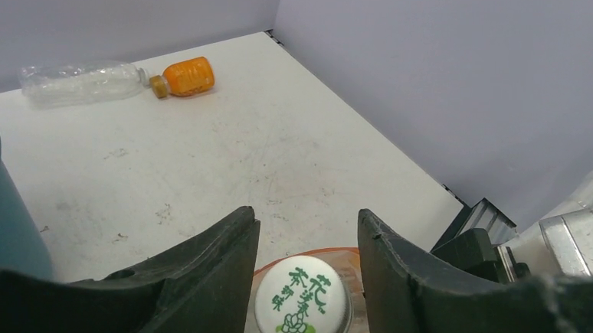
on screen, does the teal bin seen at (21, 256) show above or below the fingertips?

The teal bin seen at (21, 256) appears below the fingertips in the picture.

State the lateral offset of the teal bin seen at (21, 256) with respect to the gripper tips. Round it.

Approximately 26 centimeters left.

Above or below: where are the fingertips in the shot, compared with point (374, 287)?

The fingertips appear above point (374, 287) in the shot.

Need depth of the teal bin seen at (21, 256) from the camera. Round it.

It's about 29 centimeters away.

